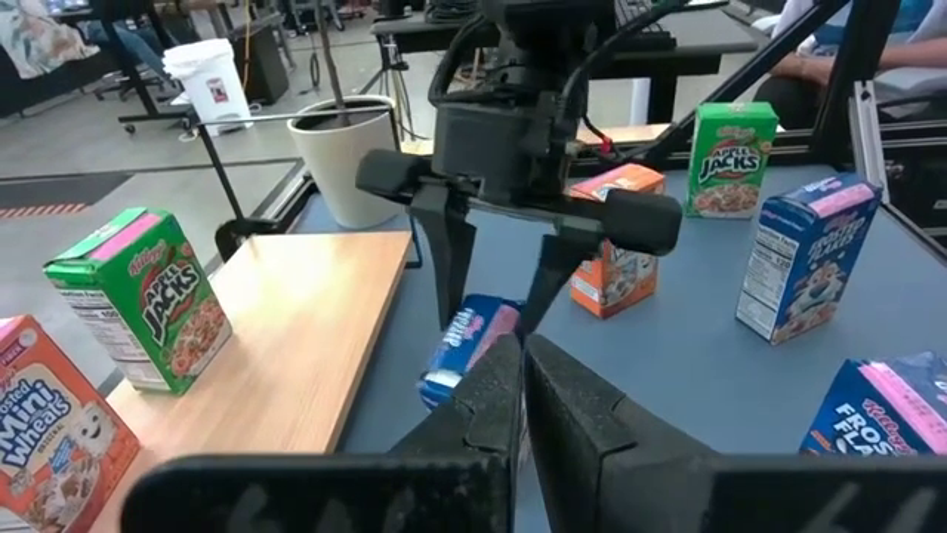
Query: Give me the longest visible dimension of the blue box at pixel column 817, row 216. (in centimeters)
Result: 13.6 cm
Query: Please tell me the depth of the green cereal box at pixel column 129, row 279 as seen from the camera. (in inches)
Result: 12.3 in
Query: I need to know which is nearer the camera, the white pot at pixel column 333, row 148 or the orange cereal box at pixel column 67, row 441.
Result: The orange cereal box
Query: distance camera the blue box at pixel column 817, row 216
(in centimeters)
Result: 32.9 cm
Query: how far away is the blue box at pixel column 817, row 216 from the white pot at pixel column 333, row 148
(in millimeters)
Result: 461 mm
